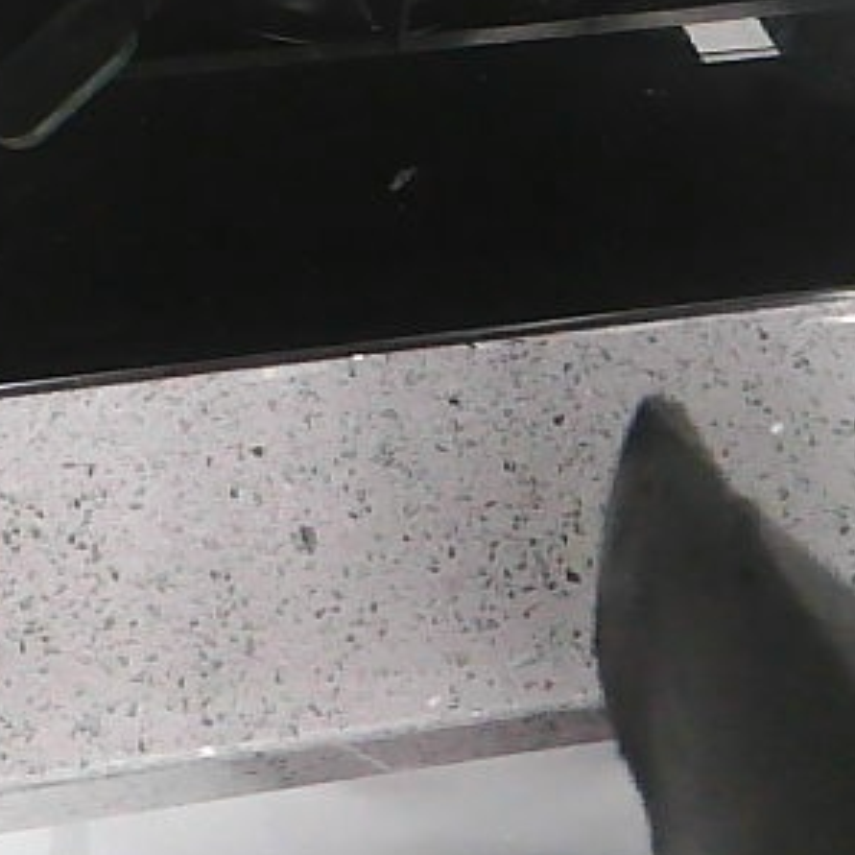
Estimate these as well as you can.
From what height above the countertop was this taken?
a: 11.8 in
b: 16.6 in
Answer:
a
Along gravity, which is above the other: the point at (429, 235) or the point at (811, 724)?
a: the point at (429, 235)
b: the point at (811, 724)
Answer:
b
